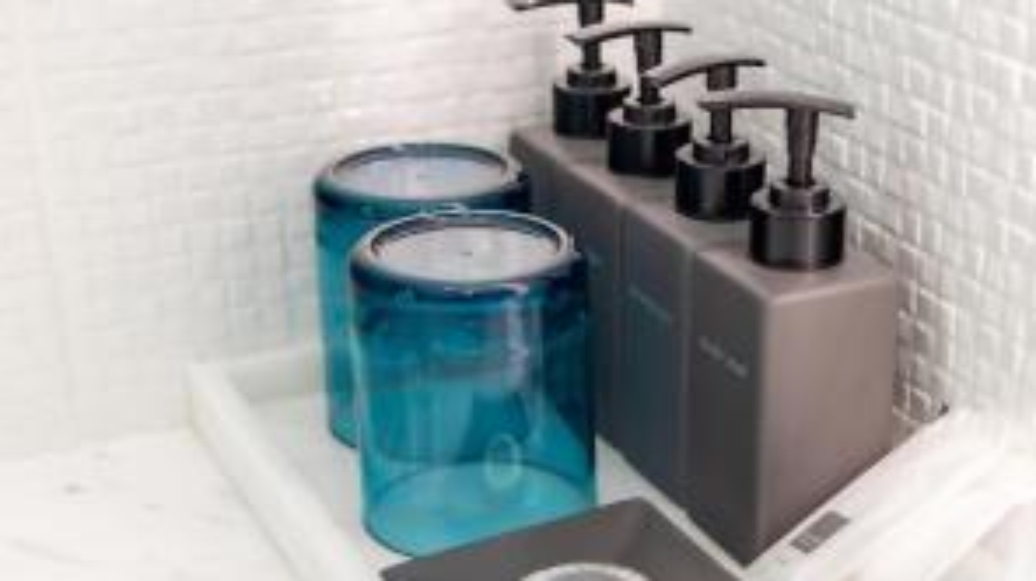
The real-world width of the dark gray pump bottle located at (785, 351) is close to 64 mm.
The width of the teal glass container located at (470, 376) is 78 mm.
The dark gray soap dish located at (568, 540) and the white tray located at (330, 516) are 90 mm apart.
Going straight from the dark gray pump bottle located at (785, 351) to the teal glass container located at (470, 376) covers 120 mm.
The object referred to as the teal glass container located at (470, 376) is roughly 111 mm long.
